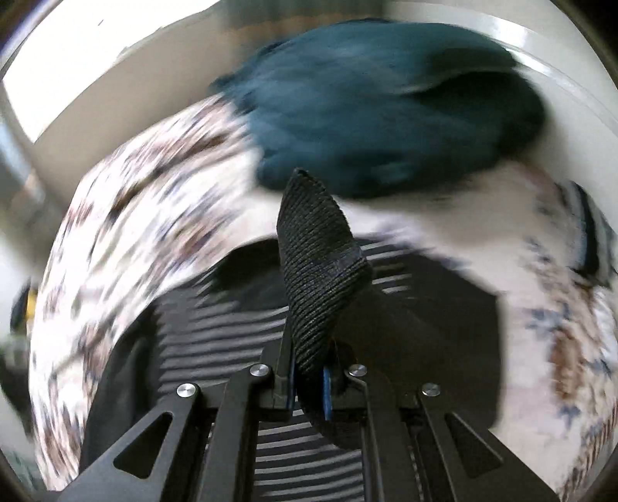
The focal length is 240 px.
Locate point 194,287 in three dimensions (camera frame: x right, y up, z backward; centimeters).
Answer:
(-19.6, -4.0, -36.1)

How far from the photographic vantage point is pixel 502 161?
0.988ft

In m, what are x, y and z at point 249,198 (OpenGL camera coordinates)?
(-0.126, 0.127, -0.449)

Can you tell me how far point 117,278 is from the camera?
0.422 meters

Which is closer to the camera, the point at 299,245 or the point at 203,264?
the point at 299,245

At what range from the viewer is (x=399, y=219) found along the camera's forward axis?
14.74 inches

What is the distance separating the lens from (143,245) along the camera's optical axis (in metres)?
0.466

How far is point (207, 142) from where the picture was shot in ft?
2.050

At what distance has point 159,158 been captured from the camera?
64.0 cm

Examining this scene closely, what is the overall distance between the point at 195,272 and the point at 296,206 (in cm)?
34.4

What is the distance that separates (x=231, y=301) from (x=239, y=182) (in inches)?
10.54

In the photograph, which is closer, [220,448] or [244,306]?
[220,448]

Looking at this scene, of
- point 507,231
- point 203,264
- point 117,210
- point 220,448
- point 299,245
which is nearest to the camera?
point 220,448

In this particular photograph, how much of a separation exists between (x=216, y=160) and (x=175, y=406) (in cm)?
61.7

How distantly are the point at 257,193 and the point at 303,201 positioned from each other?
0.381 meters

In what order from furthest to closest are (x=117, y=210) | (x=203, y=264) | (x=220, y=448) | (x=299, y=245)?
(x=117, y=210) > (x=203, y=264) > (x=299, y=245) > (x=220, y=448)

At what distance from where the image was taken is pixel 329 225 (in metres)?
0.096

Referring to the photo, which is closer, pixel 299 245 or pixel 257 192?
pixel 299 245

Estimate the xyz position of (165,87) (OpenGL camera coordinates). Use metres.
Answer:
(-0.695, 0.825, -0.730)

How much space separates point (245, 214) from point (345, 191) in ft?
0.615

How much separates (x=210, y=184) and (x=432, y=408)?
0.567 meters

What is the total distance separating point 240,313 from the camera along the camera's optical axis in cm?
33.0

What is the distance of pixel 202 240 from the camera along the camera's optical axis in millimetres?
418
